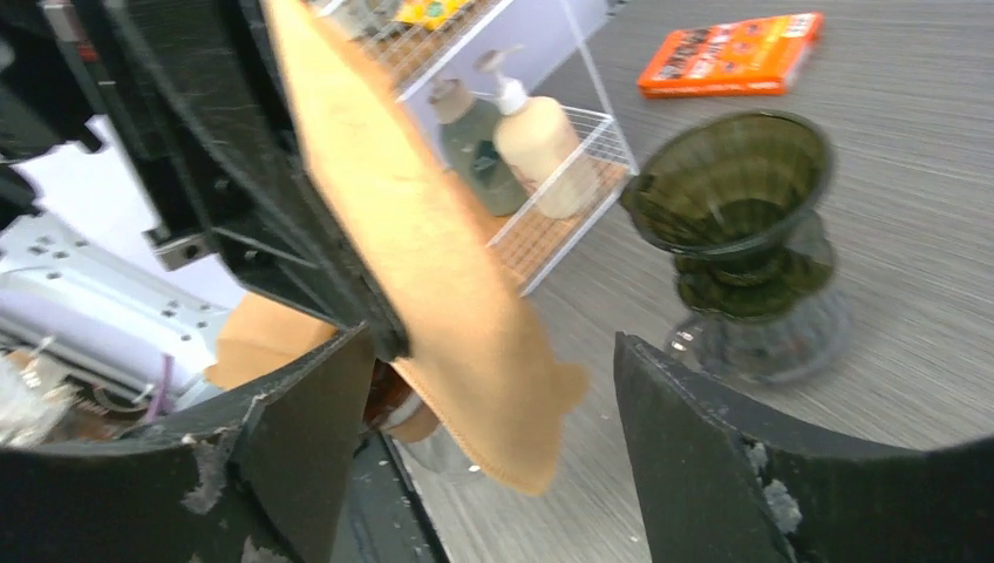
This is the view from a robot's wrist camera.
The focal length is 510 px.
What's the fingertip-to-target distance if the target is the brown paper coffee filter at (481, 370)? approx. 0.5 in
